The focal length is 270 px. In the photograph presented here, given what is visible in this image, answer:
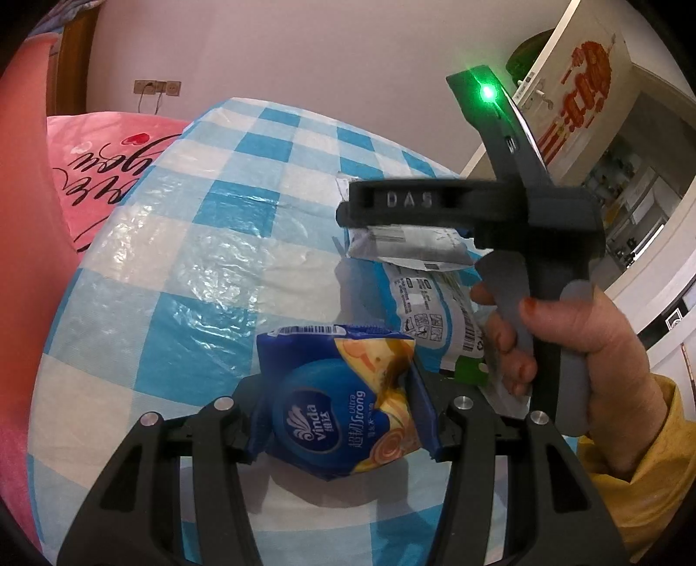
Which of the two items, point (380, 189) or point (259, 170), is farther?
point (259, 170)

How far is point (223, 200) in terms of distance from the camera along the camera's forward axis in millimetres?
178

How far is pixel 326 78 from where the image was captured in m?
1.023

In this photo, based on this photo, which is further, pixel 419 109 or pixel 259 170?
pixel 419 109

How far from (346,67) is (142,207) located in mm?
1304

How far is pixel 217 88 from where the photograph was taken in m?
1.002

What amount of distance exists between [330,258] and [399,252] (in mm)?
49

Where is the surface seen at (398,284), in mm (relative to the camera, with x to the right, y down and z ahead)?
(33, 0, 162)

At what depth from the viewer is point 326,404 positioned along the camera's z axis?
8.2 cm

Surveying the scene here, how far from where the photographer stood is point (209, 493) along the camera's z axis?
0.132 ft

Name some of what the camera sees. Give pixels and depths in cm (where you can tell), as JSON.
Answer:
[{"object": "white door", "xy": [583, 96]}, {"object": "blue Vinda tissue packet", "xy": [331, 405], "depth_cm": 8.2}, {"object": "pink bedspread", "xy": [109, 156]}, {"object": "blue-and-white checked tablecloth", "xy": [183, 270], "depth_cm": 13.4}]

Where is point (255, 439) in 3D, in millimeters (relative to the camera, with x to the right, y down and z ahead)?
(-27, 47, 67)

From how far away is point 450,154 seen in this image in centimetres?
133.4

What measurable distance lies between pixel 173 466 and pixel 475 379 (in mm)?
165

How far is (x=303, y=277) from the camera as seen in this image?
167mm

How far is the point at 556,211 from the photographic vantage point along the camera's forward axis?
0.080 metres

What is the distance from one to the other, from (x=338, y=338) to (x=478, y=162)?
3.886 ft

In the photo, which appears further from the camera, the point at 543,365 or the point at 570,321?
the point at 543,365
